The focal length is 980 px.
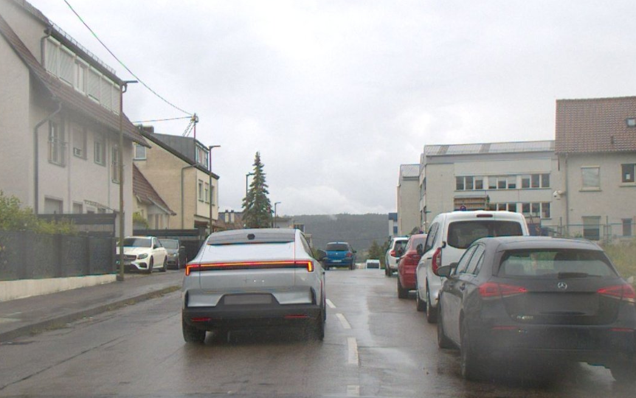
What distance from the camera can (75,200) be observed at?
38.9m

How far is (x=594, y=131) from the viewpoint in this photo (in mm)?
66965

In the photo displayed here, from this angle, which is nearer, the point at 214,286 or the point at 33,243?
the point at 214,286

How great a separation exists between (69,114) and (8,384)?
29.2m

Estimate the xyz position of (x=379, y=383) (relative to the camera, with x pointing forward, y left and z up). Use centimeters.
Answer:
(984, -61, -176)

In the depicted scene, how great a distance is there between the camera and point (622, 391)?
9.63m

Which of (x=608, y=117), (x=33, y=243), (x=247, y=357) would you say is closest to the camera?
(x=247, y=357)

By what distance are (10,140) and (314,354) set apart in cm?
2425

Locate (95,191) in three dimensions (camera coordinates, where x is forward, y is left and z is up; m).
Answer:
(41.96, 9.61, 0.33)

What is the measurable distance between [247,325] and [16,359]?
2.98 m

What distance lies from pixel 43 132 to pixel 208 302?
79.5ft

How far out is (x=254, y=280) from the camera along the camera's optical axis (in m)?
12.6

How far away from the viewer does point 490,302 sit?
9794mm

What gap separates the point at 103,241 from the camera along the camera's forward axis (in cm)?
2994

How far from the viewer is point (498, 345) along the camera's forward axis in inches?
384

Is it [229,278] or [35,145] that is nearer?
[229,278]

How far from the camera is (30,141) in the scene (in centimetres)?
3369

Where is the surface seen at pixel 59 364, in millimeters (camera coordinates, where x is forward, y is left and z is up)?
(11743, 3145, -1921)

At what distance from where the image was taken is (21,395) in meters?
9.38

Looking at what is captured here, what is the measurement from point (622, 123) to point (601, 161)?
14.2 feet

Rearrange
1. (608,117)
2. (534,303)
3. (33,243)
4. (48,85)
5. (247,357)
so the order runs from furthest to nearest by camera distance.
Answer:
(608,117) → (48,85) → (33,243) → (247,357) → (534,303)

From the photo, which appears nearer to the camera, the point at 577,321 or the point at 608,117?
the point at 577,321

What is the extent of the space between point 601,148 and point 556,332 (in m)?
57.1
